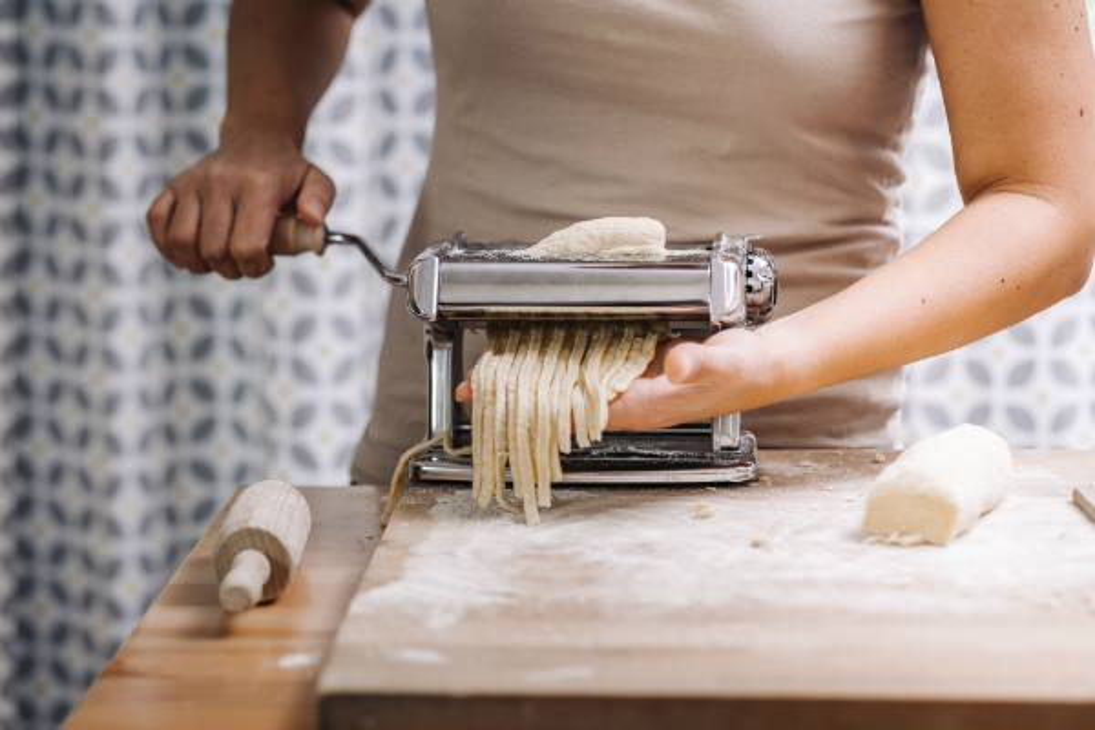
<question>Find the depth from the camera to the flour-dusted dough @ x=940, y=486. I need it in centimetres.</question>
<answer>roughly 75 centimeters</answer>
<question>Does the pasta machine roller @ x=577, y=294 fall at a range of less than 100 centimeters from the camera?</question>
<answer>yes</answer>
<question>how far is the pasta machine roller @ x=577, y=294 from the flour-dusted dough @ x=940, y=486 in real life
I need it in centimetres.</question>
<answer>roughly 23 centimeters</answer>
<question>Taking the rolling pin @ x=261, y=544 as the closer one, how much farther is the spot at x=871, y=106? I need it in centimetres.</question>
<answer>roughly 22 centimeters</answer>
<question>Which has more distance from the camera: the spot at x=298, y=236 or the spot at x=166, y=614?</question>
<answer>the spot at x=298, y=236</answer>
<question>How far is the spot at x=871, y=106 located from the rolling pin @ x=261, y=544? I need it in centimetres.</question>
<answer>roughly 51 centimeters</answer>
